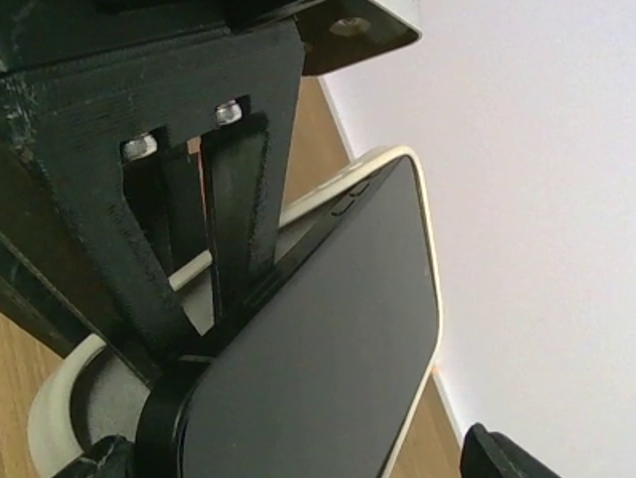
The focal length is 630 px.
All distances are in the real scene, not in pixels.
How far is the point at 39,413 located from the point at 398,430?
10.9 cm

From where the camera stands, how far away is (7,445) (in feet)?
0.913

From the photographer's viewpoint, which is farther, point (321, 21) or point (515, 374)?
point (515, 374)

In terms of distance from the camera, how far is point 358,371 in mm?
149

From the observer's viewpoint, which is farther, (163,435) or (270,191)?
(270,191)

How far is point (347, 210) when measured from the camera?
0.511 feet

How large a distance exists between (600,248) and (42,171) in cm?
48.3

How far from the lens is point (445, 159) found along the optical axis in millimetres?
565

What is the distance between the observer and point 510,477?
7.7cm

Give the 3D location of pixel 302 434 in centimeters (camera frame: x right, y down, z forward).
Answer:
(-0.3, 3.8, 12.0)

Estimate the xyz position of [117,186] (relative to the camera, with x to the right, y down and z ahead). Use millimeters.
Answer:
(-28, -7, 87)

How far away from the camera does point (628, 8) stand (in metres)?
0.464

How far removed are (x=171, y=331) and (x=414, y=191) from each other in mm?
123

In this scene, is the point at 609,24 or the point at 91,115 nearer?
the point at 91,115

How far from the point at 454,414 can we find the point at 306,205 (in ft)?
1.515

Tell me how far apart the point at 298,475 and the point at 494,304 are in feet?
1.490

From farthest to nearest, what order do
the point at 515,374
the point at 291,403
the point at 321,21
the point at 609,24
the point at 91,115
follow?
the point at 515,374
the point at 609,24
the point at 321,21
the point at 291,403
the point at 91,115

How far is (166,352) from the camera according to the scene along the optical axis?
0.102m

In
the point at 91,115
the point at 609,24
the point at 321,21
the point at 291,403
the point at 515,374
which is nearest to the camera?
the point at 91,115

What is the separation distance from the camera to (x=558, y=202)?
0.505m

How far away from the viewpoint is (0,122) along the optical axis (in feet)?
0.236

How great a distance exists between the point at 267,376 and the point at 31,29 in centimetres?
6.5

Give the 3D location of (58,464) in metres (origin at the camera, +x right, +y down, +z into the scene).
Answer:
(-0.039, 0.034, 0.092)
